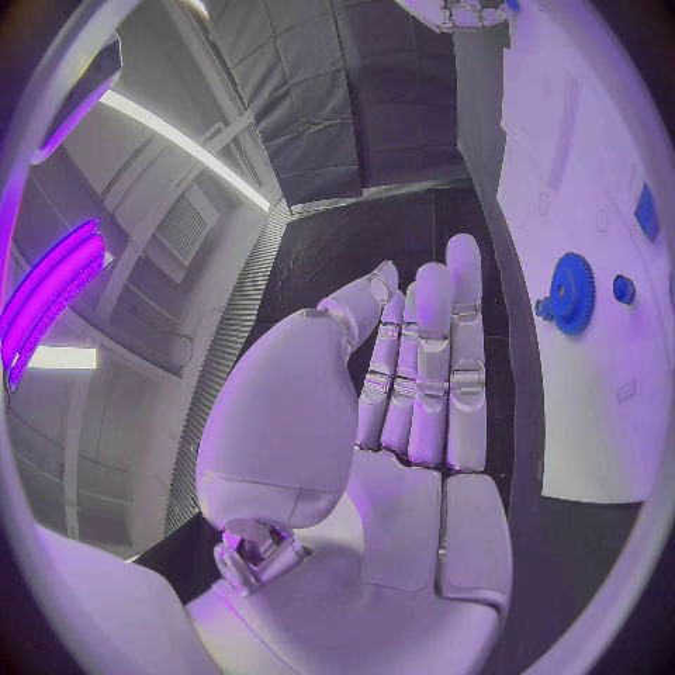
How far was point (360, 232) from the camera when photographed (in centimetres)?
105.9

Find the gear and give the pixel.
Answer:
[571, 291]

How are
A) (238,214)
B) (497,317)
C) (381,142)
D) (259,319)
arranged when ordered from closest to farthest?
(497,317) → (381,142) → (259,319) → (238,214)

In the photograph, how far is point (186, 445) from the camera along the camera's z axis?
1.182 m

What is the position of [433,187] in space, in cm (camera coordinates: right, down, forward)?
(58.1, -75.9, 97.5)

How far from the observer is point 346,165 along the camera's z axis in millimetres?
964

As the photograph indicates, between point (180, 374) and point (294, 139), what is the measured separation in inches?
69.76

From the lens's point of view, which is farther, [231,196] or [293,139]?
[231,196]

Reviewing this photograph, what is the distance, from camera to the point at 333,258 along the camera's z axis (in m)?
1.070

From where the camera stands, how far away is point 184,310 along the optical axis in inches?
59.32

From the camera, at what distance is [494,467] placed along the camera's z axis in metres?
0.513

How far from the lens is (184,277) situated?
1.569m

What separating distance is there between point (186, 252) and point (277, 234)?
1.072 m

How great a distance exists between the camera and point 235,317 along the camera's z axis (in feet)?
4.431

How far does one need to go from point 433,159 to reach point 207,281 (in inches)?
81.27

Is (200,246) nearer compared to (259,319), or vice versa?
(259,319)

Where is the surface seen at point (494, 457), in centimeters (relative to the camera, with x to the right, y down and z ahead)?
(57.3, 35.7, 52.6)

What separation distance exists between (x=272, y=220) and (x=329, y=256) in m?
0.923
